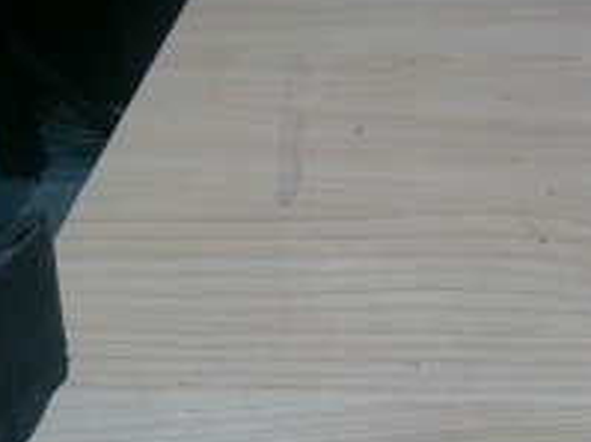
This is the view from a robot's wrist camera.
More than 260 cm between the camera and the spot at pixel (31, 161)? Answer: No
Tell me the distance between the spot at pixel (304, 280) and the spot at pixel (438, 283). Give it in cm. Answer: 4.3
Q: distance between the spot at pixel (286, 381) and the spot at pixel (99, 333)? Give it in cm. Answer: 5.9
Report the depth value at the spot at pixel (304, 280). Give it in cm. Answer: 21.1
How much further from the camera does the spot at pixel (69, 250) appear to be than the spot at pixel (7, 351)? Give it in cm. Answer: 15.2
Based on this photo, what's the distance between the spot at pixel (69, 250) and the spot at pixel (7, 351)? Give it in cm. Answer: 15.8
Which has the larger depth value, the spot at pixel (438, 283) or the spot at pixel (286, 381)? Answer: spot at pixel (438, 283)
